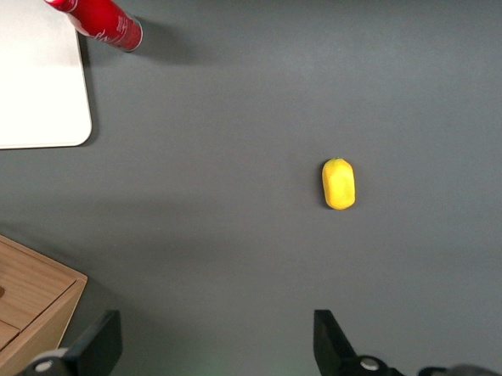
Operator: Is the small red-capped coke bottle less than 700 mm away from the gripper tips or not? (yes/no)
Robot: yes
